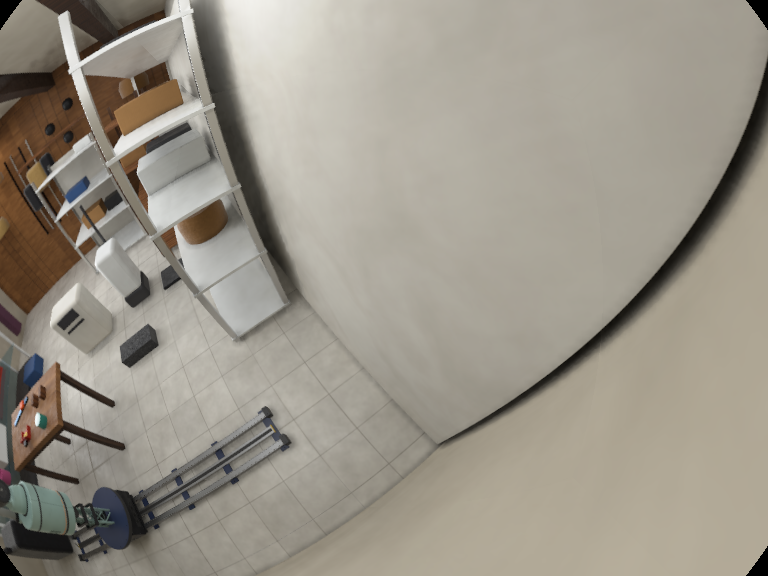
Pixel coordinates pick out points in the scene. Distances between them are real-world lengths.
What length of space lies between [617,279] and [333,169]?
26.29 inches

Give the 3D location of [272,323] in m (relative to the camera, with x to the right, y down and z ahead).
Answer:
(-0.877, 0.279, 2.063)

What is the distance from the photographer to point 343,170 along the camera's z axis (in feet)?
2.118

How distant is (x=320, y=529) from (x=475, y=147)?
74.91 inches

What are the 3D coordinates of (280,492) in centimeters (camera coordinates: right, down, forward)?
(-64.0, 126.4, 131.7)

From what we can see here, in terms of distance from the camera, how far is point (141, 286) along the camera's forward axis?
2.094 m

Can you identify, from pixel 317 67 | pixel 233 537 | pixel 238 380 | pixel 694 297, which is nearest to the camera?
pixel 694 297

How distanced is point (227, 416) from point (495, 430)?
1.791 meters

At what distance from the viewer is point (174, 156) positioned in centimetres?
128.0

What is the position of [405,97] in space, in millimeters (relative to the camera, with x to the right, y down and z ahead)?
(34, -302, 370)

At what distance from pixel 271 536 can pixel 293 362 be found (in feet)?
4.068

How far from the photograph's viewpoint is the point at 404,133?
1.388 ft

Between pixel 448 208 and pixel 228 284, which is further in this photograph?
pixel 228 284

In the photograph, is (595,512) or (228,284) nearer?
(595,512)

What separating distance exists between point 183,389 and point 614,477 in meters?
2.425

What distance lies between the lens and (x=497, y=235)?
39.9 centimetres

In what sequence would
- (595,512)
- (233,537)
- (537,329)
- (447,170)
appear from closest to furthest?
1. (595,512)
2. (447,170)
3. (537,329)
4. (233,537)

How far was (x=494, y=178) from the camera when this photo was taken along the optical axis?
0.345 m

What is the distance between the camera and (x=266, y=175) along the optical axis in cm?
121.6

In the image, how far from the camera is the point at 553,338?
0.407 metres

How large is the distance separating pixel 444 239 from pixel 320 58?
1.559 ft

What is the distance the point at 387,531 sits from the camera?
17.61 inches

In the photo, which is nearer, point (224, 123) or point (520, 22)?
point (520, 22)
